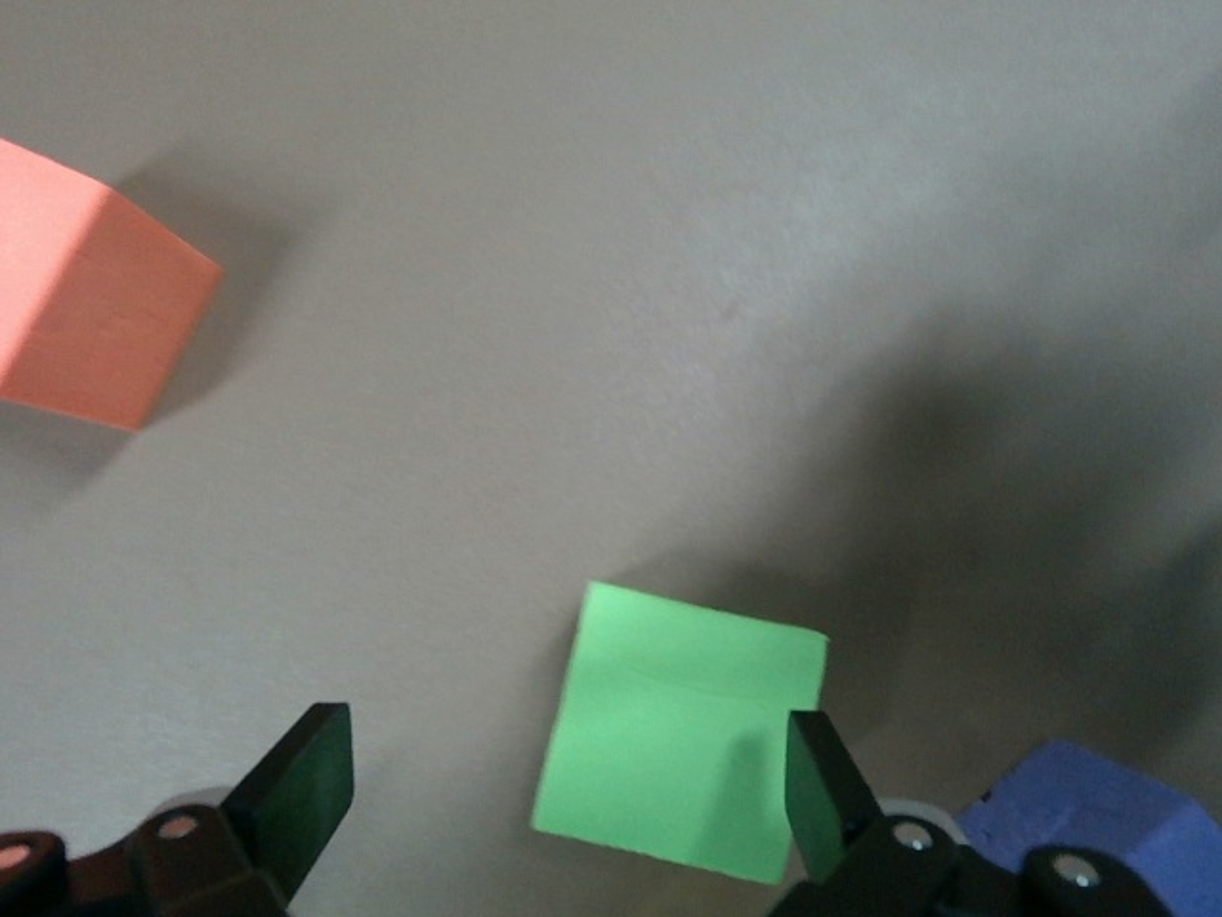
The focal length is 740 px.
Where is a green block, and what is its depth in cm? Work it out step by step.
Position in the image: (663, 768)
Edges: (654, 856), (711, 610)
Size in the image = √((711 - 654)² + (856 - 610)²) = 253 px
Real size ≈ 5.8 cm
Depth = focal length × real size / size in the image = 740 × 5.8 / 253 = 17.0 cm
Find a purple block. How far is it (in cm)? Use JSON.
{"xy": [1072, 797], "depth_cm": 20.5}
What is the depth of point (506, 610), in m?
0.238
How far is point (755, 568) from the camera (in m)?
0.239
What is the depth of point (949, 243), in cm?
25.3
